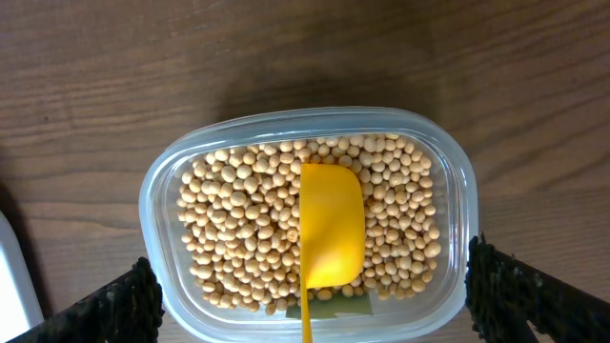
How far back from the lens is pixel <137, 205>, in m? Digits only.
0.23
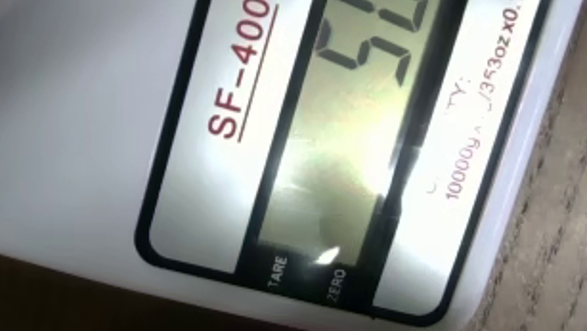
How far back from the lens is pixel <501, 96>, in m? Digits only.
0.11
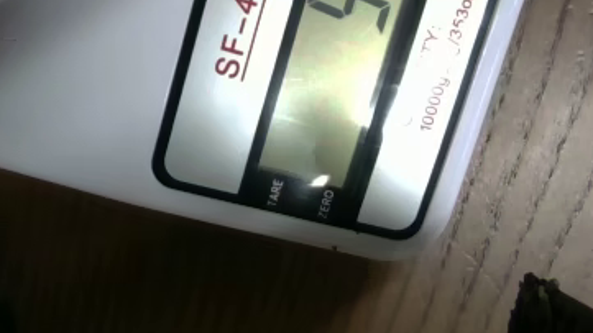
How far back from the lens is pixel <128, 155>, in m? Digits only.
0.10
